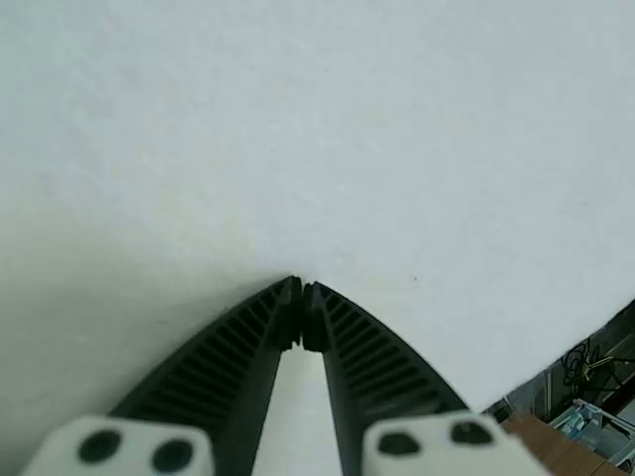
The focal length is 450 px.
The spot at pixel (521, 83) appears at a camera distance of 6.4 in.
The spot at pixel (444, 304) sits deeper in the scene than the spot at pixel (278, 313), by 2.3 in.
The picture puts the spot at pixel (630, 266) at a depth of 9.1 in.
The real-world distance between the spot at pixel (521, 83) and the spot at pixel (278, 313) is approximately 4.8 in.
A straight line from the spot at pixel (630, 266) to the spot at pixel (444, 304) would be 5.0 in long.
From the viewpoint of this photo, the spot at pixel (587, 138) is 7.4 in away.
